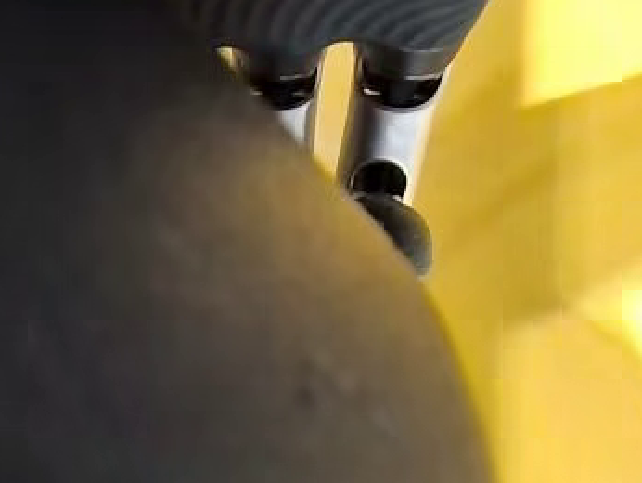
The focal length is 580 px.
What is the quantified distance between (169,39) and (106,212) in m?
0.021

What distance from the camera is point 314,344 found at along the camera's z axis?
6.1 centimetres

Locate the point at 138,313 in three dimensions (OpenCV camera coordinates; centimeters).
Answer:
(-1.5, 0.6, 4.7)

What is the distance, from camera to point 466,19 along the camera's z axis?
0.100 metres

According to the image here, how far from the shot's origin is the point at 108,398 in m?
0.043

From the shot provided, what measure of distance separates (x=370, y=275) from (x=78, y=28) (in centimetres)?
4.2

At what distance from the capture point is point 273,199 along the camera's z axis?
64 mm

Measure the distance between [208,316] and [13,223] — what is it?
1.8cm

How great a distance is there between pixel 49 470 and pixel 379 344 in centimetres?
4.2

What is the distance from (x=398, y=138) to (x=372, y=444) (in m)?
0.072

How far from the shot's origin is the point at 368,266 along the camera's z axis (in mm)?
74

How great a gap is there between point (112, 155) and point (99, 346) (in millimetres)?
17

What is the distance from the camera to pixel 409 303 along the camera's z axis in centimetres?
7.9

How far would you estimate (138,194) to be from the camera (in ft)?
0.168

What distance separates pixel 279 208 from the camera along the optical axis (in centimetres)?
6.4

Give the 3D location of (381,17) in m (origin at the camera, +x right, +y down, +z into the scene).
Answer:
(0.008, -0.032, 0.092)

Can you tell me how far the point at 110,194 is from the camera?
0.162ft

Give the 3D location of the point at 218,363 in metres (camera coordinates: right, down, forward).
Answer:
(-0.009, 0.011, 0.051)
